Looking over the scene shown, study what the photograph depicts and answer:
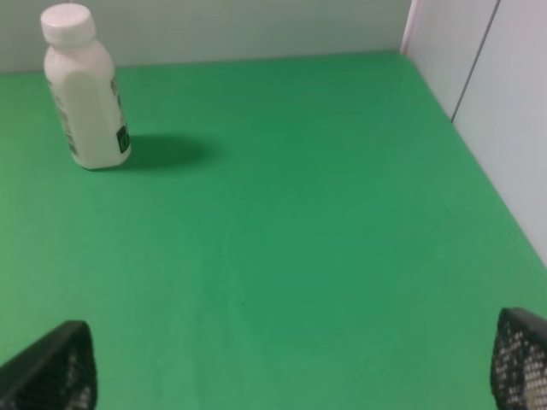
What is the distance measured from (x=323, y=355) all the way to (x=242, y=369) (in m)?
0.061

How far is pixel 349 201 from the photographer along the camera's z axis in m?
0.497

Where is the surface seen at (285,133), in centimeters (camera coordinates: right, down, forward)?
(1.6, -8.3, 56.8)

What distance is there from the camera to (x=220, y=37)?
2.108 feet

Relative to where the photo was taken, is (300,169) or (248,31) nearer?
(300,169)

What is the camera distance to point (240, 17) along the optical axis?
0.628 m

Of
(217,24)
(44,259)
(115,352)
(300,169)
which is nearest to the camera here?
(115,352)

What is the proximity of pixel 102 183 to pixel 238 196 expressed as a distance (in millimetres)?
134

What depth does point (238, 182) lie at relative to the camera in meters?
0.511

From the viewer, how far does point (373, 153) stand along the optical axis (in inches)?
21.62

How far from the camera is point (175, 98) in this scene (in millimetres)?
608

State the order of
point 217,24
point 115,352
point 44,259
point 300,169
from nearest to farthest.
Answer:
point 115,352 < point 44,259 < point 300,169 < point 217,24

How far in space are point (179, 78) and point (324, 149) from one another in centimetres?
21.6

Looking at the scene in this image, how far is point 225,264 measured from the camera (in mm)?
439

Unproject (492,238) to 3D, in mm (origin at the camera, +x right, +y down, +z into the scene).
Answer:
(201, 27, 470)

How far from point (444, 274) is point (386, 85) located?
0.949ft

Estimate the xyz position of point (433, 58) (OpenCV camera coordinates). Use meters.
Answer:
(0.195, -0.180, 0.621)

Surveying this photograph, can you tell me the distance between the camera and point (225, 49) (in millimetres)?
655

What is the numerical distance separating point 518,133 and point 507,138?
17 mm

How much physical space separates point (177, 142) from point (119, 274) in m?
0.178

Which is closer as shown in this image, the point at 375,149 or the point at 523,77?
the point at 523,77

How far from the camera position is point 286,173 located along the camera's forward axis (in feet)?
1.714
